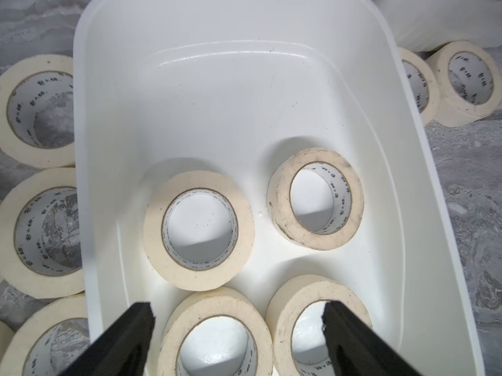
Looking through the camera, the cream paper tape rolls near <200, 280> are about 229 mm away.
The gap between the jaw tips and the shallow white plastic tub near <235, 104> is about 258 mm.
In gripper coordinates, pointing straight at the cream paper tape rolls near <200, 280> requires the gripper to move down.
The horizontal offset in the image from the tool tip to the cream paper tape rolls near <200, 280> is 39 mm left.
